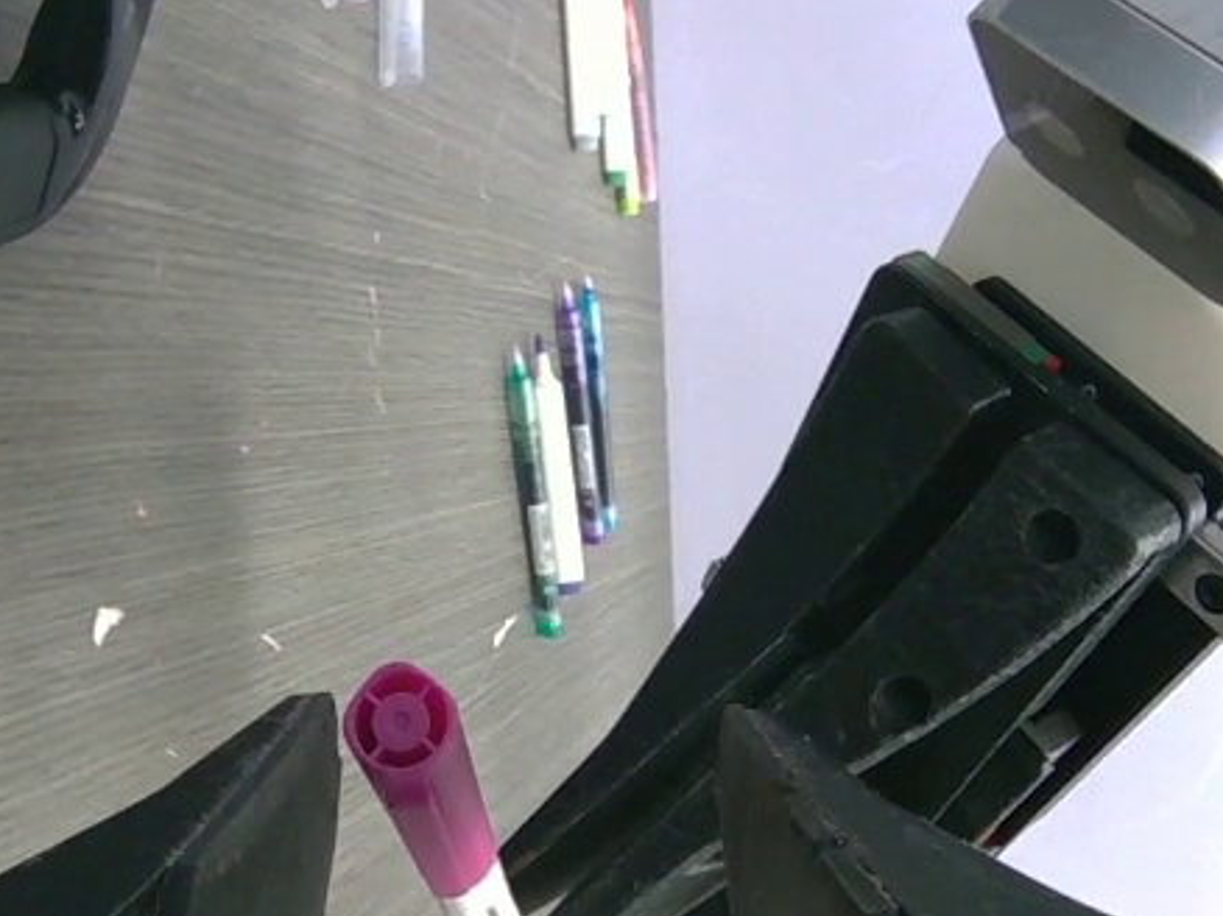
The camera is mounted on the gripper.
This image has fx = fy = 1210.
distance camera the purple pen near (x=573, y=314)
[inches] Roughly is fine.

About 21 in.

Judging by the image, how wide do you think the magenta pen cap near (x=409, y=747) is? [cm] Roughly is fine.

About 1 cm.

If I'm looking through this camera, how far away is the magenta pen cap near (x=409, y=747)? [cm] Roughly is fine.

About 13 cm.

